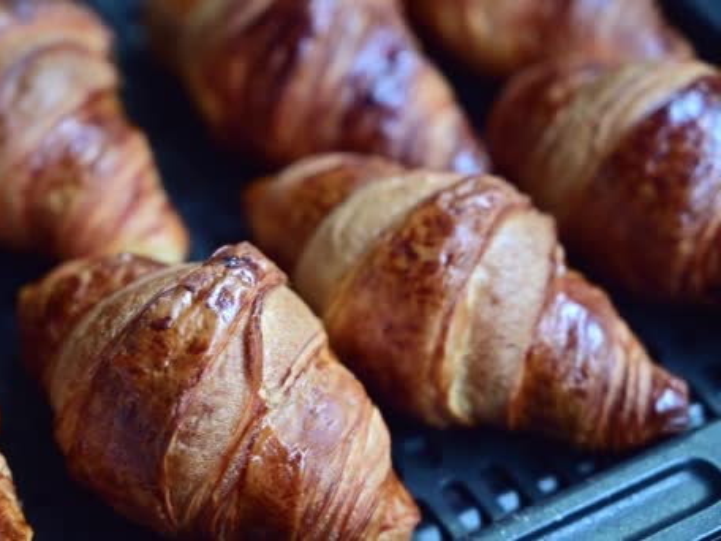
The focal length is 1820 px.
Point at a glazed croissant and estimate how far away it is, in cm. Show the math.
Pixel: (462, 304)
Edge pixels: (256, 184), (674, 431)
Span in pixels = √((674 - 256)² + (431 - 184)²) = 486 px
Real span ≈ 11.5 cm
Distance = focal length · real span / span in pixels = 1820 · 11.5 / 486 = 43.1 cm
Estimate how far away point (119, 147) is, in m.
0.49
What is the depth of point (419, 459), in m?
0.45
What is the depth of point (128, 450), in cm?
40.4
